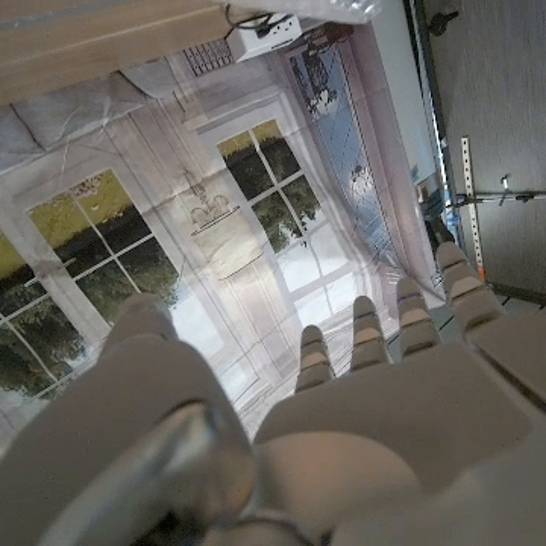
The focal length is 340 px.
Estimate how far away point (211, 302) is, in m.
0.72
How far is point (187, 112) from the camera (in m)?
0.66
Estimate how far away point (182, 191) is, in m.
0.65
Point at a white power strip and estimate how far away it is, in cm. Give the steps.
Location: (251, 43)
Opposite edges: (229, 46), (298, 23)
Span in the image = √((298 − 229)² + (46 − 23)²) = 73 px
True span ≈ 14.7 cm
Depth = focal length × true span / span in the image = 340 × 14.7 / 73 = 68.5 cm
